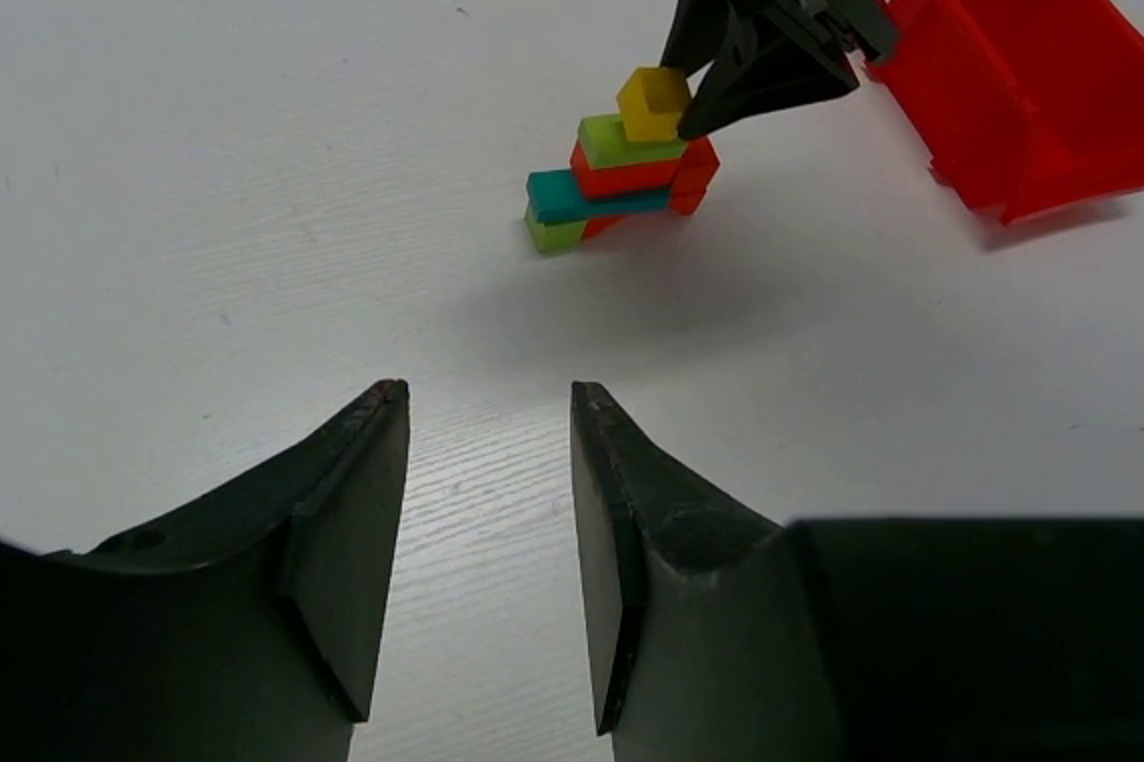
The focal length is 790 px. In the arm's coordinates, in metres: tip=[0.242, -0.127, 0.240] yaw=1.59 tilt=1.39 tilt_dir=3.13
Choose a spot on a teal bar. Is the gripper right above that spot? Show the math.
Teal bar: pixel (575, 199)
Going straight down, the gripper lands at: (420, 593)
Offset right in the picture ≈ 0.066 m
Offset up in the picture ≈ 0.195 m
Picture right, in the arm's axes = (cos(yaw), sin(yaw)) = (cos(1.59), sin(1.59)) = (-0.019, 1.000)
Picture up, in the arm's axes = (-sin(yaw), cos(yaw)) = (-1.000, -0.019)
Move = offset right × picture right + offset up × picture up = 0.066 × (-0.019, 1.000) + 0.195 × (-1.000, -0.019) = (-0.196, 0.062) m
Target = tip + move = (0.242, -0.127) + (-0.196, 0.062) = (0.046, -0.065) m
Distance to move = √((-0.196)² + 0.062²) = 0.206 m
Lined up (within 0.02 m)? 0.206 ≥ 0.02, so no
